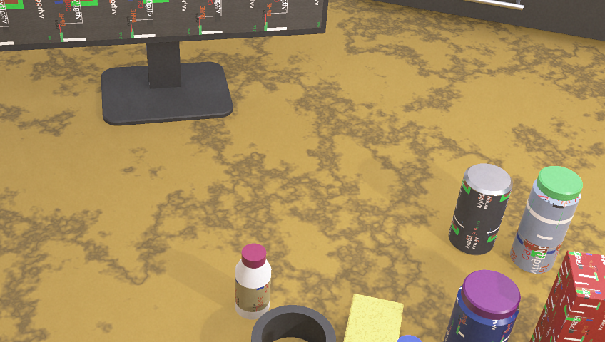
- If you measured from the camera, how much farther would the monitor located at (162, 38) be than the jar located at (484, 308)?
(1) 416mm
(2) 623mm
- 1
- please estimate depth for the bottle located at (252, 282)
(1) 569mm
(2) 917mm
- 2
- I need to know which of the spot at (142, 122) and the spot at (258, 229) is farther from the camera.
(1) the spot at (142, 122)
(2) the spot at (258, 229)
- 1
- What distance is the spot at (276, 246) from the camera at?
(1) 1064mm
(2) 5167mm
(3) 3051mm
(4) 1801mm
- 1
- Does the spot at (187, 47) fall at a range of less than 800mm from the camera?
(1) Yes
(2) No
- 2
